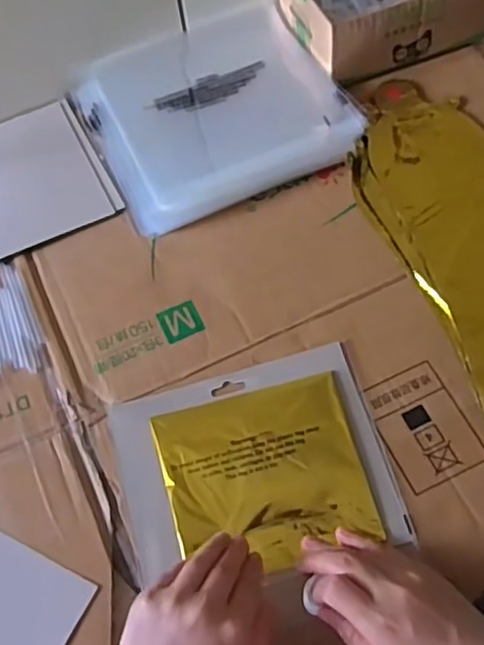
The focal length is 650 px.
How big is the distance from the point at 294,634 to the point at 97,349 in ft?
0.898

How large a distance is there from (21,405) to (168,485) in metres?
0.144

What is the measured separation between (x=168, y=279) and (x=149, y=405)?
0.395 feet

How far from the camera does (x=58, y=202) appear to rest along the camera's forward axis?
0.638 meters

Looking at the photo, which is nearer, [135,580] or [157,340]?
[135,580]

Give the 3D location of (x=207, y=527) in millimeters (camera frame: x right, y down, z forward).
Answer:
(-25, 149, 466)

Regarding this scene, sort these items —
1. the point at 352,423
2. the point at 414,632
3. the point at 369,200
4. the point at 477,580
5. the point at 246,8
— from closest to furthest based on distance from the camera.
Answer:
the point at 414,632 < the point at 477,580 < the point at 352,423 < the point at 369,200 < the point at 246,8

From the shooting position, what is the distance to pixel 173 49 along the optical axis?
0.705m

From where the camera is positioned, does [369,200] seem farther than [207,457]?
Yes

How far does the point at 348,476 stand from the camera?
480 mm

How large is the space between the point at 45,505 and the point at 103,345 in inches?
5.43

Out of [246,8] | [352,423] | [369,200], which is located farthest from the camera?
[246,8]

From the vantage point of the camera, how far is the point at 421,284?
1.816 ft

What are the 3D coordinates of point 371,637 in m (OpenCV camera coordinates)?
(0.080, 0.196, 0.391)

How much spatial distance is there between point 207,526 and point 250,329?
167mm

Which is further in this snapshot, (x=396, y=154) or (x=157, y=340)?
(x=396, y=154)

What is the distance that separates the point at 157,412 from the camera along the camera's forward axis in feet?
1.687

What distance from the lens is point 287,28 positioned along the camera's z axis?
2.299 ft

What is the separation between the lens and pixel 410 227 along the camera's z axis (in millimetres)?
582

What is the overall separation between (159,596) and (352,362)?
235mm

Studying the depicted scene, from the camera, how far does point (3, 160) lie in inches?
26.41

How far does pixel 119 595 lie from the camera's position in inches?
17.97

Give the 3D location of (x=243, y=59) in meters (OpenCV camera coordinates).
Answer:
(0.001, -0.265, 0.688)
